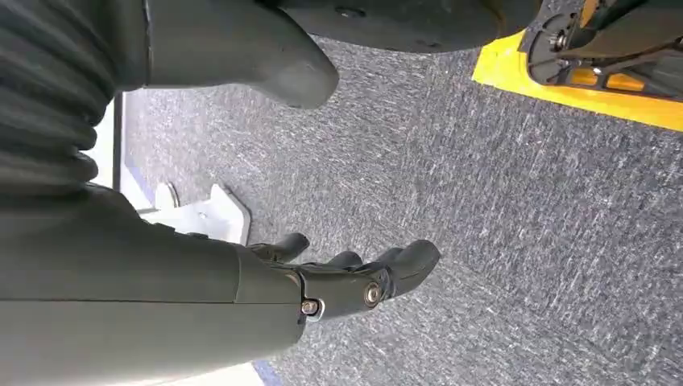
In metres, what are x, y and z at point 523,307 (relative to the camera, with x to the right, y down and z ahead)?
(0.334, 0.207, 0.636)

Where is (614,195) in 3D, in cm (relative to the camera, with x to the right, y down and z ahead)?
(41.2, 0.1, 52.2)

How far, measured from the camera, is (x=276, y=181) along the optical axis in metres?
1.220

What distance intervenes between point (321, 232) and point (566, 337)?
0.662m

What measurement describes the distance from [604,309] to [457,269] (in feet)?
0.833

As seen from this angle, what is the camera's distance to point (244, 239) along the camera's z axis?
1.388m

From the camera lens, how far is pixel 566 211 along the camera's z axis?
0.572m

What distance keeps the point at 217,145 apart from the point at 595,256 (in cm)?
143.8

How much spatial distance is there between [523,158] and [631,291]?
25.6cm

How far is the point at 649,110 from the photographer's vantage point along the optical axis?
1.585 ft

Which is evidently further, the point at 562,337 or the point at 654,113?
the point at 562,337

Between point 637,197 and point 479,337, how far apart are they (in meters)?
0.383

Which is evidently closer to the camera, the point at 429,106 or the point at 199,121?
the point at 429,106

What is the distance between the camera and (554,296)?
595 millimetres

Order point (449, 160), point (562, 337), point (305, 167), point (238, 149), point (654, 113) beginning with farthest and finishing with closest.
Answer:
point (238, 149), point (305, 167), point (449, 160), point (562, 337), point (654, 113)

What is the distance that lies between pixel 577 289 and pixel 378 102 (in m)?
0.560

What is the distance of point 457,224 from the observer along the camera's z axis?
72.3cm

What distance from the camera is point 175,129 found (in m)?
1.961

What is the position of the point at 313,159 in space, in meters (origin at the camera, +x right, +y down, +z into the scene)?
(-0.085, -0.108, 1.055)

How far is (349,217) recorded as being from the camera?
965 mm

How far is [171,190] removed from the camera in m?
2.077

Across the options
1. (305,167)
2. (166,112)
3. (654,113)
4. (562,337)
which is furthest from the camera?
(166,112)

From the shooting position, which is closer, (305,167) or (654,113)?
(654,113)
